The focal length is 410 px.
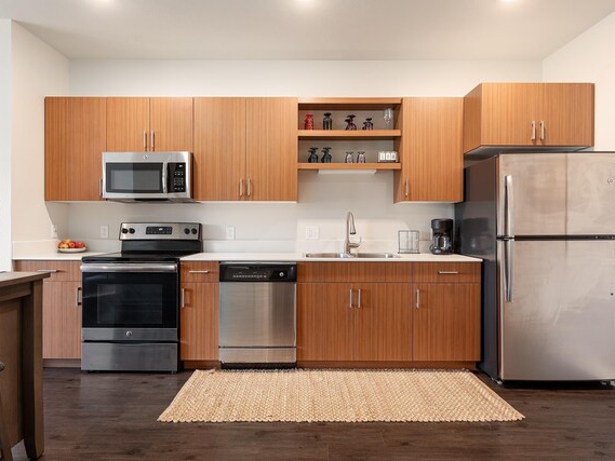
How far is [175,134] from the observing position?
339 cm

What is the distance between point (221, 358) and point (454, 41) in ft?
10.3

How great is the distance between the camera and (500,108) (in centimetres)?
315

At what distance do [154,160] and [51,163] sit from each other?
0.91 m

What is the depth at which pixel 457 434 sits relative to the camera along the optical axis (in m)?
2.20

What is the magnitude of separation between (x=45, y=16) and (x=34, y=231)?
64.3 inches

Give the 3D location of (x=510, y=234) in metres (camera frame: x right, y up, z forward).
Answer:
(1.39, -0.03, 2.83)

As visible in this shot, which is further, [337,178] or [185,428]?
[337,178]

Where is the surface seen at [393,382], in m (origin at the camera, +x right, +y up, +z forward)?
(0.60, -1.07, 2.86)

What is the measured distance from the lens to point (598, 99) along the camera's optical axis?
3.09m

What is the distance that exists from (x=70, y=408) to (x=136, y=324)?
28.5 inches

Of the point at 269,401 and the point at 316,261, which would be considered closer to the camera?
the point at 269,401

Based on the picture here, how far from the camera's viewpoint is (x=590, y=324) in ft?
9.30

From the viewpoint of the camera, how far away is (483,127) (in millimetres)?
3137

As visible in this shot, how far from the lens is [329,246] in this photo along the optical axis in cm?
375

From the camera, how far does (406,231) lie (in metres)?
3.66

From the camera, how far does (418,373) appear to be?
3065mm

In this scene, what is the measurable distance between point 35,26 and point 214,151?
5.37 ft

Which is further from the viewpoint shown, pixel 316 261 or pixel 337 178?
pixel 337 178

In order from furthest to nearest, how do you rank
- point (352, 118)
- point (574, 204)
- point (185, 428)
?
point (352, 118)
point (574, 204)
point (185, 428)

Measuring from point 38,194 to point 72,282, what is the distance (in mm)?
826

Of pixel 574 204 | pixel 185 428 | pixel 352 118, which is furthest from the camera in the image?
pixel 352 118

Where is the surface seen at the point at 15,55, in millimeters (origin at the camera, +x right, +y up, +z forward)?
(-2228, 1336, 3043)
